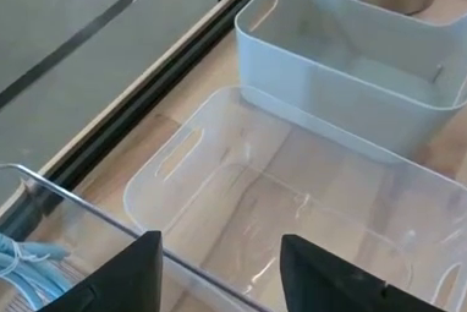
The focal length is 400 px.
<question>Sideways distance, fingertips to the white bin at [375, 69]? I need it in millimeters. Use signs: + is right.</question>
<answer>+189</answer>
